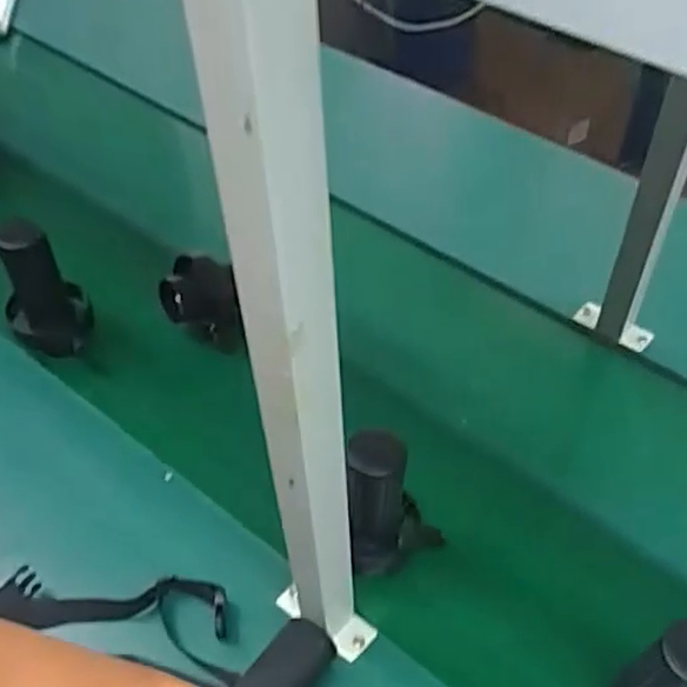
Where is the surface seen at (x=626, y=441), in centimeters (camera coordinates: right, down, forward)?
(36.9, 13.2, 94.4)

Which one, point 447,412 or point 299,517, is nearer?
point 299,517

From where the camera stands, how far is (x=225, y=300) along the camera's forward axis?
0.962 m

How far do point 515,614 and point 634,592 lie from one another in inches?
4.83

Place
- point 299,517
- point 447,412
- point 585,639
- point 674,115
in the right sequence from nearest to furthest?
point 299,517, point 585,639, point 674,115, point 447,412

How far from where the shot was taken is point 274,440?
0.476m

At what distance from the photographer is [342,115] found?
1.461m

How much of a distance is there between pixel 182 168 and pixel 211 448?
0.778 m

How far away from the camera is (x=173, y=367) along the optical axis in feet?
3.096

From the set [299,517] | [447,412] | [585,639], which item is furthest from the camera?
[447,412]

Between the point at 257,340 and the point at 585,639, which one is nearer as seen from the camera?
the point at 257,340

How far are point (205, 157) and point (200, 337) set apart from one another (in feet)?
1.905

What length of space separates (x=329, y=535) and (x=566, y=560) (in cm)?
33.4

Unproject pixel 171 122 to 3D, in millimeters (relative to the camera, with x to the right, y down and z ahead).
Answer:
(-295, -361, 1438)

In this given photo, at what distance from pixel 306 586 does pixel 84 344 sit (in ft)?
1.648

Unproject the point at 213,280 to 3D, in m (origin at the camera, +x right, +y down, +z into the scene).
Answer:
(-0.157, -0.066, 0.969)

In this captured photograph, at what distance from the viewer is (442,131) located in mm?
1441

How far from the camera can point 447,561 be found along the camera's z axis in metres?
0.775

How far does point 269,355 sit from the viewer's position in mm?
416

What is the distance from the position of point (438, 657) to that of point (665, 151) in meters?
0.567

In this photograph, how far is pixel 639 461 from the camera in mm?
934

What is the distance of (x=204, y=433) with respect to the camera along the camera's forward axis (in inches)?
34.59

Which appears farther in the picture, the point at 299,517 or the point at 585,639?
the point at 585,639
